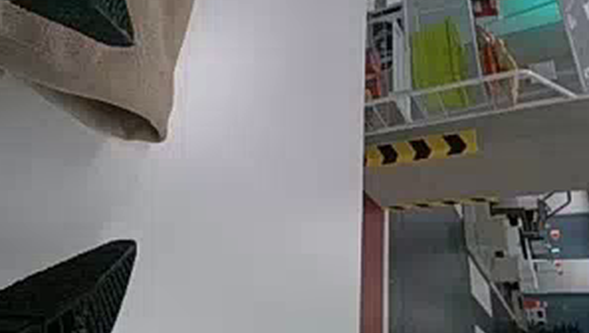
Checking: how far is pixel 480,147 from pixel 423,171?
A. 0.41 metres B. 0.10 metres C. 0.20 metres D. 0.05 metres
A. 0.41 metres

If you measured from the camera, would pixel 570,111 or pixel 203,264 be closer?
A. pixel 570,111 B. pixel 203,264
B. pixel 203,264

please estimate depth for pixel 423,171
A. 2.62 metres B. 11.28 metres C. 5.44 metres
A. 2.62 metres

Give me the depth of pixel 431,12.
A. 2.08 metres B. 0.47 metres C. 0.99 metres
A. 2.08 metres

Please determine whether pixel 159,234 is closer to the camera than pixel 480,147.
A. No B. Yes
B. Yes

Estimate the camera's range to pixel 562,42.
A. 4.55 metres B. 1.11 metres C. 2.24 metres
C. 2.24 metres

